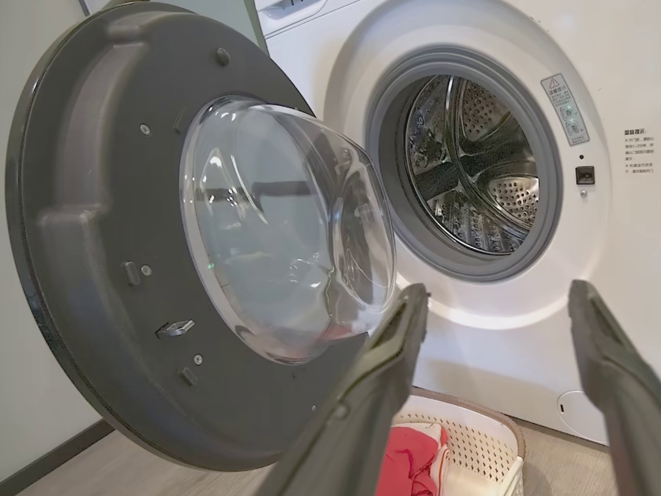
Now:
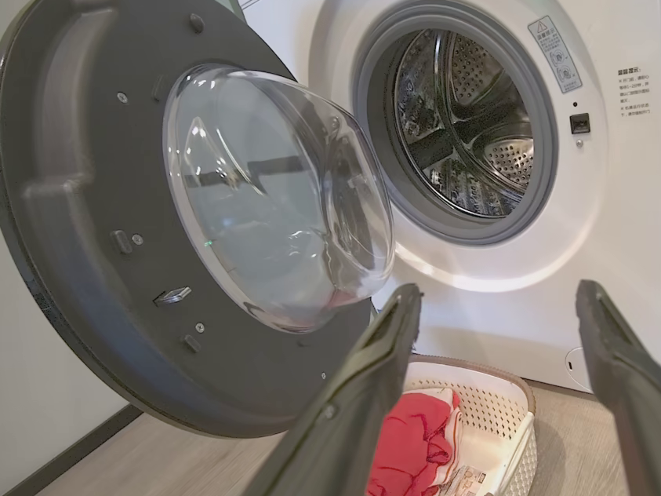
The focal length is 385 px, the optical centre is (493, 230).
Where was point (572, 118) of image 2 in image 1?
[578, 170]
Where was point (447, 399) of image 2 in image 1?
[435, 435]
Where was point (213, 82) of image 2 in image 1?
[234, 115]
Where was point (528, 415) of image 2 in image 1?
[518, 460]
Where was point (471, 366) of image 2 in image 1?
[463, 403]
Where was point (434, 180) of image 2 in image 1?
[437, 211]
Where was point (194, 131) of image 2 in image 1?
[212, 161]
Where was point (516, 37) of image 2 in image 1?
[528, 90]
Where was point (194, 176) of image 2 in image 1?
[207, 204]
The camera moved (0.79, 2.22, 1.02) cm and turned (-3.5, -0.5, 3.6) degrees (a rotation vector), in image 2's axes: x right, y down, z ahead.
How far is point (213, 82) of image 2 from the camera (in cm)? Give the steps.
Match in image 1: (234, 115)
Lens distortion: too large to triangulate
Depth by eye ≈ 33.7 cm
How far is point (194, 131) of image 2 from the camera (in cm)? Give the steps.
Match in image 1: (212, 161)
Lens distortion: too large to triangulate
Depth by eye ≈ 31.6 cm
